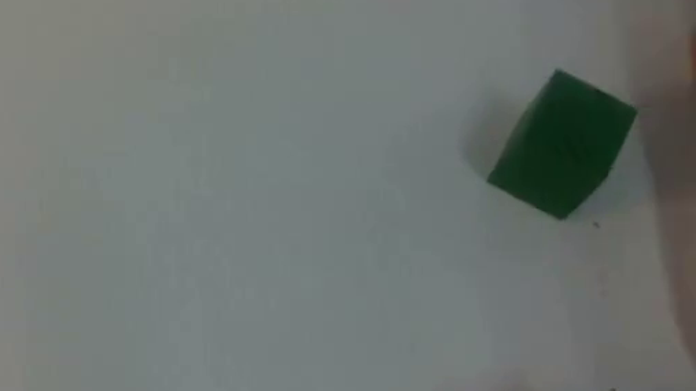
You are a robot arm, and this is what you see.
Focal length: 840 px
[INFO] the green cube aperture needed: 5 centimeters
[INFO] the green cube camera range: 44 centimeters
